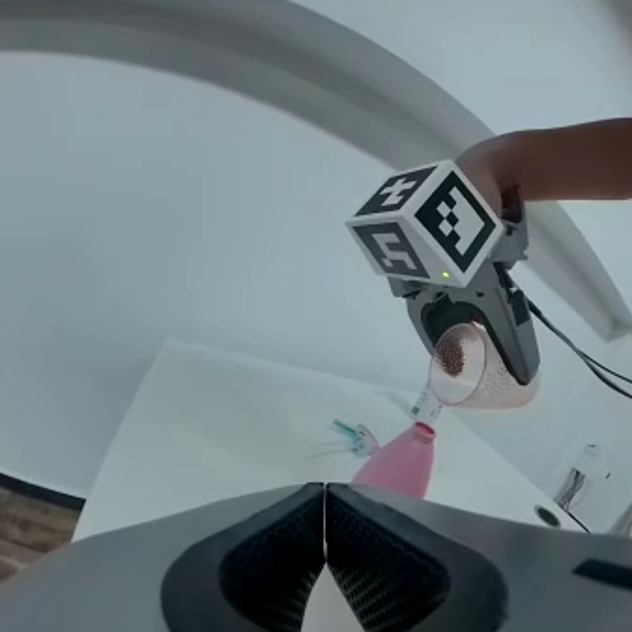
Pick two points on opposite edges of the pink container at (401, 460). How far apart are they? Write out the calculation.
Physical size ≈ 6.1 cm
Opposite edges: (374, 450), (432, 463)
Size in pixels = √((432 − 374)² + (463 − 450)²) = 59 px
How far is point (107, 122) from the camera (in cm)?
41.3
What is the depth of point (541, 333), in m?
0.99
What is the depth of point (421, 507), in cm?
8.6
